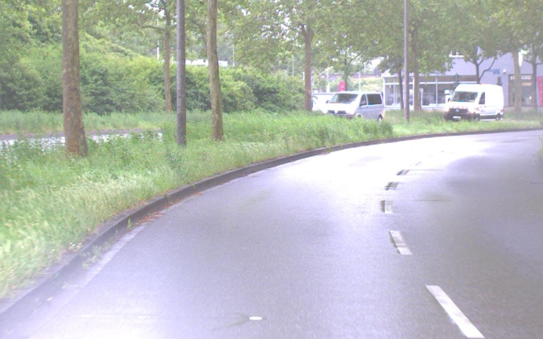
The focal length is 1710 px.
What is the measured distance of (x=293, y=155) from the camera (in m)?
39.6

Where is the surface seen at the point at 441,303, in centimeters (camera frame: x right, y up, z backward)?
(130, -102, -1309)

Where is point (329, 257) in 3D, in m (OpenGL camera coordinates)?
(0.56, -0.85, -16.65)

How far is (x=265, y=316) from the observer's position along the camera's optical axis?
1208 centimetres

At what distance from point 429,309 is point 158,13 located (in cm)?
6694

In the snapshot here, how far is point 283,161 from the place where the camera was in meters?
37.5

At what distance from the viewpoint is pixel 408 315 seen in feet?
40.2

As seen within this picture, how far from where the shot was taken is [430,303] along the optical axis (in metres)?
13.0

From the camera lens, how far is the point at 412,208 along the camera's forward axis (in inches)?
934

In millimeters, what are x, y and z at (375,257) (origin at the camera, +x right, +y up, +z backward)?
(1011, -853, -16675)

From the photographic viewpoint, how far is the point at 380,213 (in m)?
22.3

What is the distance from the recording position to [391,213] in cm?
2230

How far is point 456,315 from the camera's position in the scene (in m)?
12.2
